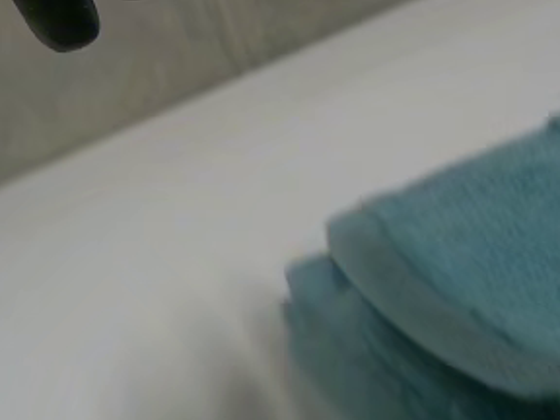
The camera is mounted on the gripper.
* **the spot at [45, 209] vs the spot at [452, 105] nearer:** the spot at [452, 105]
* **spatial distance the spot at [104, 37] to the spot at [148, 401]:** 36.9 centimetres
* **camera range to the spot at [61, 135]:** 63.1 centimetres
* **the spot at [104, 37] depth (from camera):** 62.1 centimetres
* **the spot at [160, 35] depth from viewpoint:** 63.4 centimetres
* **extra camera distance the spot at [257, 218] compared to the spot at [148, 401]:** 9.3 centimetres
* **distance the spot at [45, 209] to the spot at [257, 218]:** 18.1 centimetres
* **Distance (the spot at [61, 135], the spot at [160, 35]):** 11.2 centimetres
